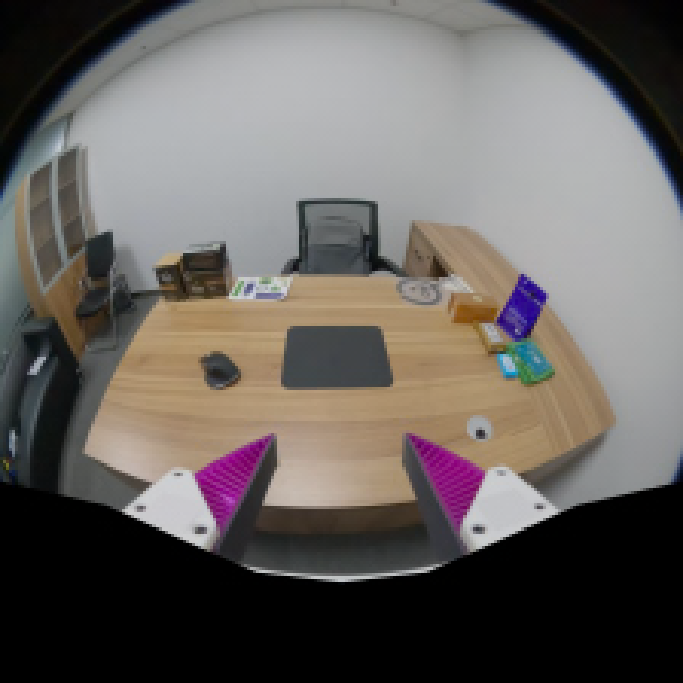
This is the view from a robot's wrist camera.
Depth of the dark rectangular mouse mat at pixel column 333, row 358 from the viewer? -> 64.5 cm.
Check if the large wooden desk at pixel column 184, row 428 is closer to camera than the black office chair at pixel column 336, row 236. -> Yes.
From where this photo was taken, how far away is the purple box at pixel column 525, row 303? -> 68.3 cm.
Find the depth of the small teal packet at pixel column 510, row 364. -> 63.3 cm.
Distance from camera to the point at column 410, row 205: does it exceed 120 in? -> No.
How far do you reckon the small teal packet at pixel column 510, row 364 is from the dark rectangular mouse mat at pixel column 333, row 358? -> 48.9 cm.
